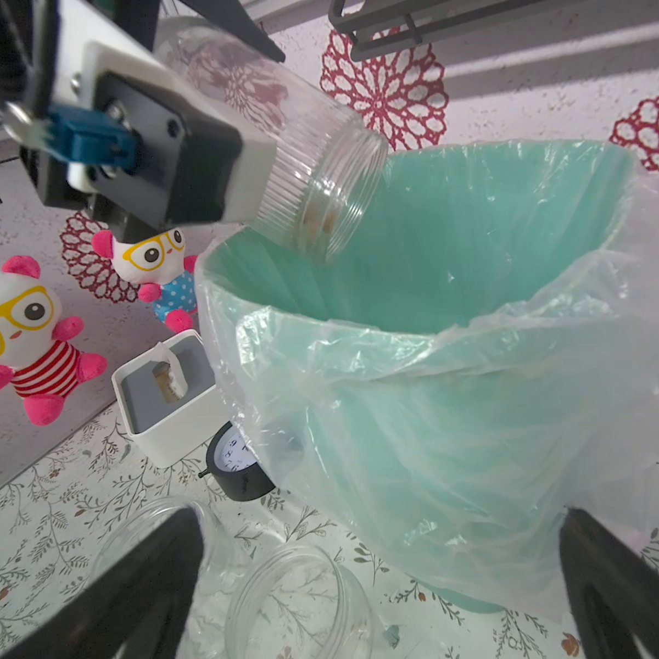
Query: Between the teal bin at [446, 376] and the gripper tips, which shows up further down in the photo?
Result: In the photo, the gripper tips appear further down.
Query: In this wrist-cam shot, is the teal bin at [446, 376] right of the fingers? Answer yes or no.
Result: yes
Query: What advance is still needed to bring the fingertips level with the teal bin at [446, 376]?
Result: Estimated 0.034 m.
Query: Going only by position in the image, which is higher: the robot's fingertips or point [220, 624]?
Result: In the image, the robot's fingertips appear higher than point [220, 624].
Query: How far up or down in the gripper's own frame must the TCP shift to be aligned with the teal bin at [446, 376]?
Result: Move 0.022 m up.
